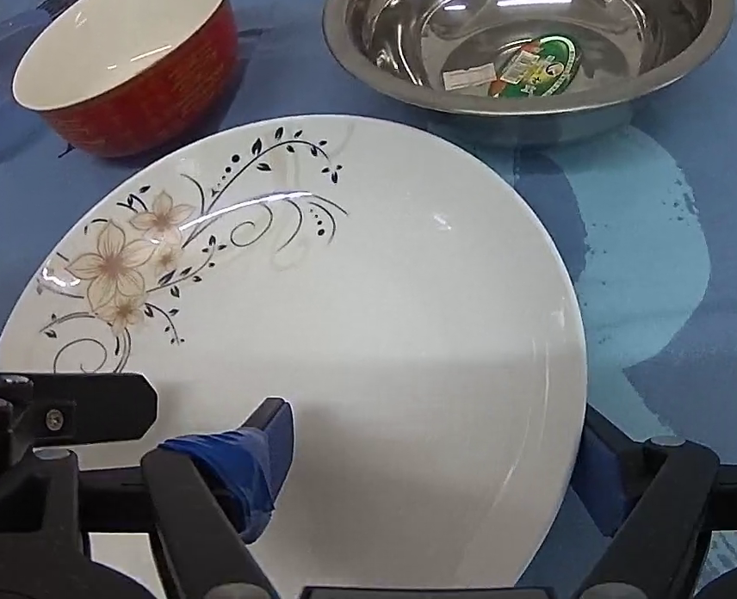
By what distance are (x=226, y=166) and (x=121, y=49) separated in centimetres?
13.2

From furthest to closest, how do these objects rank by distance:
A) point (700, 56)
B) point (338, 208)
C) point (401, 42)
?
1. point (401, 42)
2. point (338, 208)
3. point (700, 56)

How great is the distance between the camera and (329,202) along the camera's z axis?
21.1 centimetres

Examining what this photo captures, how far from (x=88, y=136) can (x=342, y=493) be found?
0.587 ft

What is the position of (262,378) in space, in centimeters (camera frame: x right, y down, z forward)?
(-3.1, 2.3, 18.6)

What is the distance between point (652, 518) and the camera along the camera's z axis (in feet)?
0.23

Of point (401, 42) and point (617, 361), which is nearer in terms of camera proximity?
point (617, 361)

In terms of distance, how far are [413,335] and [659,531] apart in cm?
10.0

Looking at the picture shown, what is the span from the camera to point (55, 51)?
268 millimetres

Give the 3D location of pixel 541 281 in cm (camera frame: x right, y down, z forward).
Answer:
(3.9, -0.4, 14.0)

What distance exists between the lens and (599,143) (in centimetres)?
21.4

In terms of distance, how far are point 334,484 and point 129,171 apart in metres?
0.18

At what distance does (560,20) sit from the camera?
9.26 inches

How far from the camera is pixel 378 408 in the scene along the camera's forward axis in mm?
158

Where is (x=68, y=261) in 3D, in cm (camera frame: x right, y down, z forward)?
(-10.6, -1.2, 20.8)

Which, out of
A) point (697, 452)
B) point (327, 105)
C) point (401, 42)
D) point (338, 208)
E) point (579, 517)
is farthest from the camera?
point (327, 105)

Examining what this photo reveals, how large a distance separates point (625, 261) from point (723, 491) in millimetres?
120

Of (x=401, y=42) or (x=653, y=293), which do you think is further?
(x=401, y=42)

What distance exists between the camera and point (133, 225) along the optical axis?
0.22 m

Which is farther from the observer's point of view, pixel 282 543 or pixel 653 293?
pixel 653 293

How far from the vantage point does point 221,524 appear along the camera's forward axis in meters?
0.08

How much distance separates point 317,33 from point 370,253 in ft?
0.50

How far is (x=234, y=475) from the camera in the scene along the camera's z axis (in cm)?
10.1
